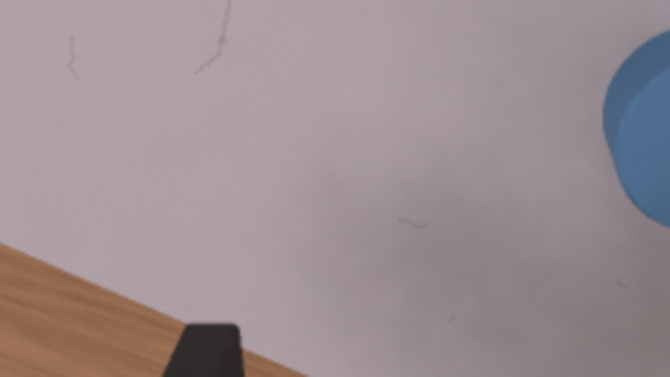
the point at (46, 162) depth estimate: 28cm.
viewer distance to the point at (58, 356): 32cm.
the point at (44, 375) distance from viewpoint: 32cm.
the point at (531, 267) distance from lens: 28cm.
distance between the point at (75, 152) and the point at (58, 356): 7cm.
